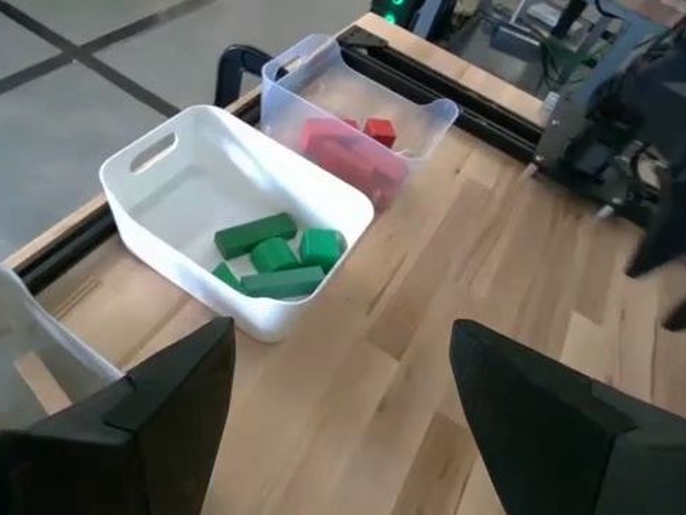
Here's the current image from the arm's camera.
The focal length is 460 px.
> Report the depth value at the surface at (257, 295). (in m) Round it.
0.38 m
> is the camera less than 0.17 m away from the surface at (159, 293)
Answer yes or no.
no
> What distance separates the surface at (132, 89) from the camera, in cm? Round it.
185 cm
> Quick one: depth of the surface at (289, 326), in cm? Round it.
37 cm
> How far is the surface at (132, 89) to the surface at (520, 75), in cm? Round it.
178 cm
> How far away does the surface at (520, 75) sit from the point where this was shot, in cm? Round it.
227 cm
